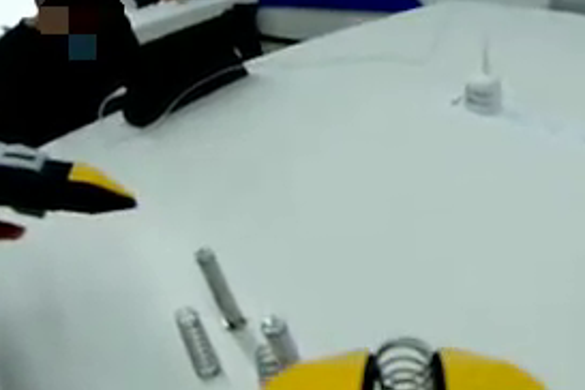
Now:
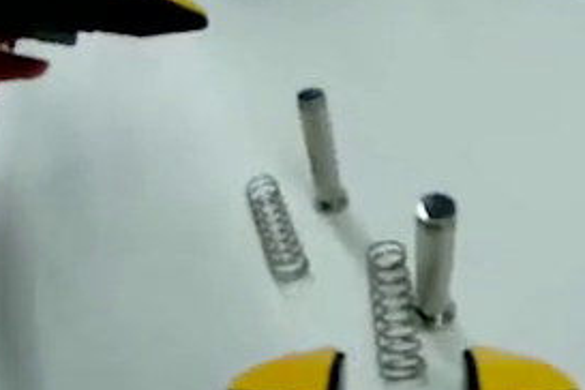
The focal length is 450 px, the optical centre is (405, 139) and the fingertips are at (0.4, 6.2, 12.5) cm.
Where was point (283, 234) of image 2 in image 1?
[204, 347]
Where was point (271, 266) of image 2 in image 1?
[196, 370]
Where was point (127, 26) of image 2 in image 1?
[81, 206]
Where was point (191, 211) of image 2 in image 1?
[142, 335]
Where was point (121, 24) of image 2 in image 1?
[76, 205]
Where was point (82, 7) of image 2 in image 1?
[46, 192]
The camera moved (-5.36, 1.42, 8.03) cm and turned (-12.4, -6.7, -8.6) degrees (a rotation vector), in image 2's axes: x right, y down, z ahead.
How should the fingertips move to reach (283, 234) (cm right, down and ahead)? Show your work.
Same point in image 1: (204, 347)
Lens distortion: too large to triangulate
Estimated depth ~ 18.4 cm
Right of the camera ~ -5.2 cm
Down from the camera ~ 4.1 cm
Offset = (right, down, depth) - fingertips = (-5.2, 4.1, 18.4) - (0.4, 6.2, 12.5) = (-5.6, -2.1, 5.9) cm
Between the fingers? no
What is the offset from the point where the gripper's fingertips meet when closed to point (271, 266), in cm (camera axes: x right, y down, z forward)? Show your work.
Same point in image 1: (196, 370)
Lens distortion: too large to triangulate
Estimated depth ~ 17.2 cm
Right of the camera ~ -5.5 cm
Down from the camera ~ 5.2 cm
Offset = (right, down, depth) - fingertips = (-5.5, 5.2, 17.2) - (0.4, 6.2, 12.5) = (-5.9, -1.0, 4.7) cm
Between the fingers? no
